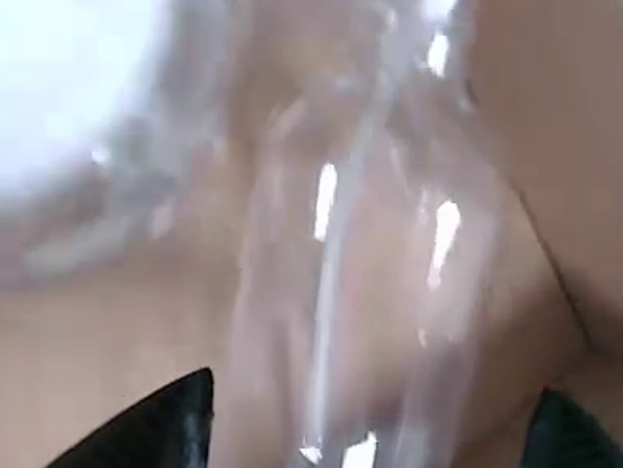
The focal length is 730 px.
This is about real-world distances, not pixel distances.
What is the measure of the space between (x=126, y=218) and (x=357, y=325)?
0.203ft

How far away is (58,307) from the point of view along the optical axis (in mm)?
154

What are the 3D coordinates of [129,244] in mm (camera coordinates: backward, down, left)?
(-159, 2, 40)

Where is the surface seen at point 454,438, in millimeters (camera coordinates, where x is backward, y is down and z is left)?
(-194, 53, -37)

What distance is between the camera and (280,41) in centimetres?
17.0

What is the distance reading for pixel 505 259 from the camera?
19.4cm

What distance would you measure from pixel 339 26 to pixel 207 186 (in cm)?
4.9

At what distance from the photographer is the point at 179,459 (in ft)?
0.37

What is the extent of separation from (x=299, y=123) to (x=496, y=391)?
3.47 inches

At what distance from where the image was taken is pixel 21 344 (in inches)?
5.99

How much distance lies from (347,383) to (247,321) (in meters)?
0.03

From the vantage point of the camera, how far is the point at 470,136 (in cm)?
18.8

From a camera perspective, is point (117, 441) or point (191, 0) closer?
point (117, 441)

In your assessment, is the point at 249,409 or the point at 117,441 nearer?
the point at 117,441

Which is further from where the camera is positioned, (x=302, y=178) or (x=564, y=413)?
(x=302, y=178)

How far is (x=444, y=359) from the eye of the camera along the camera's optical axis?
0.624ft

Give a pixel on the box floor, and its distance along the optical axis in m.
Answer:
[125,365], 0.161 m

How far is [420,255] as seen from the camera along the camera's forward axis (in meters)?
0.18
